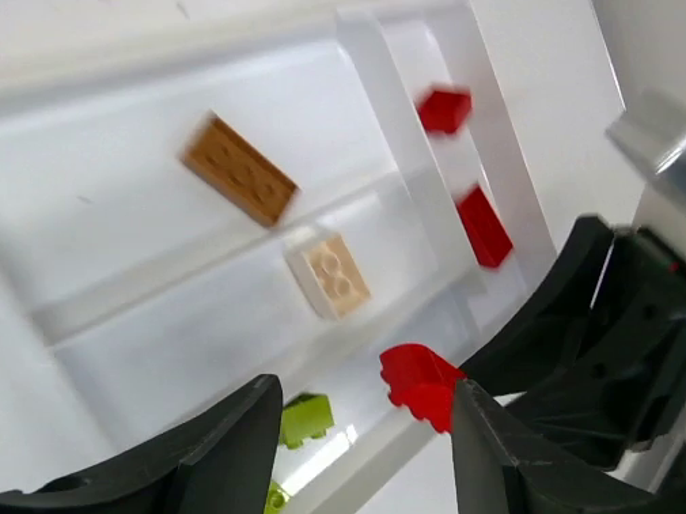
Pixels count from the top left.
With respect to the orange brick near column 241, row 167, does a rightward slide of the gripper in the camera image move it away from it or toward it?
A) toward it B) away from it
B)
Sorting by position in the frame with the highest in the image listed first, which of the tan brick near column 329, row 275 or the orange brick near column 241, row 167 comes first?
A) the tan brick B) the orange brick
B)
